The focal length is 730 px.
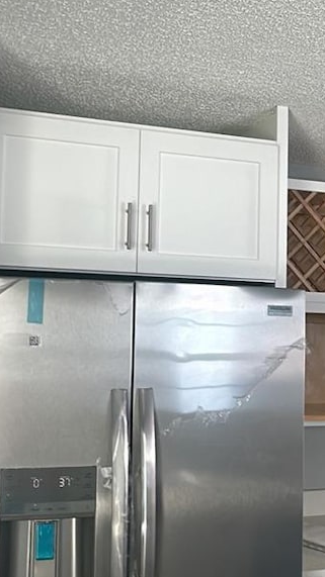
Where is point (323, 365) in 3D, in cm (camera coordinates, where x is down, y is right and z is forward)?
(33, 70, 311)

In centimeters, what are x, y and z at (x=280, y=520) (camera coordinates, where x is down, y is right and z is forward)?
(69, 35, 212)

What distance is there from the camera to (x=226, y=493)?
206 cm

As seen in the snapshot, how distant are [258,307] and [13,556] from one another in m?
0.96

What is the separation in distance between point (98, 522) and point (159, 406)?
13.6 inches

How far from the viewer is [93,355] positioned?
196 cm

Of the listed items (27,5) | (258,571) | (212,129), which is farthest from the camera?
(212,129)

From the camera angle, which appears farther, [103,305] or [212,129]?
[212,129]

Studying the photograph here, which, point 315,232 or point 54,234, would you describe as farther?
point 315,232

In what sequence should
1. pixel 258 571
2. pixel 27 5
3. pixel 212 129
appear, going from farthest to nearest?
pixel 212 129
pixel 258 571
pixel 27 5

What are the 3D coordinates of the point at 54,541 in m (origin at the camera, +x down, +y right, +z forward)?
(0.67, -0.29, 1.93)

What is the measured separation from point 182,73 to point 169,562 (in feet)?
4.57

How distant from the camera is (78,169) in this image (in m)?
2.19

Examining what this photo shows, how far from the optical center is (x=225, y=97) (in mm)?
2334

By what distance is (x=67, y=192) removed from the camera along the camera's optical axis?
2186 millimetres

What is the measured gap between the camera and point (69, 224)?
7.17 feet

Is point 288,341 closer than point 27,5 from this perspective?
No

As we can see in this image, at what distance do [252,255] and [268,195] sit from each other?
0.68 ft

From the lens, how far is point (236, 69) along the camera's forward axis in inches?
82.3

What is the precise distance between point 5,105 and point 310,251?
49.8 inches

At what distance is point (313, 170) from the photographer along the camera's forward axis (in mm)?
3174

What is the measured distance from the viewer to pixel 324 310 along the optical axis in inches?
109

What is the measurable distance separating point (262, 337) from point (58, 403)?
2.07ft
